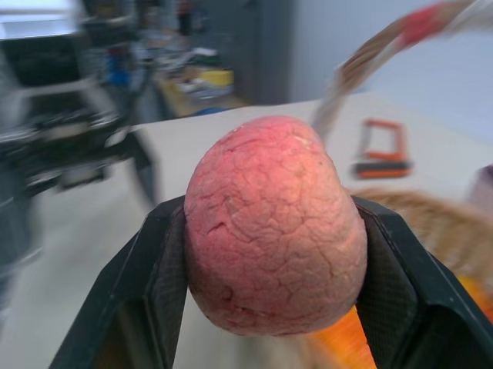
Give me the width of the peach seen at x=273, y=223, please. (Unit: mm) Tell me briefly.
From the image, the width of the peach seen at x=273, y=223 is estimated at 43 mm.
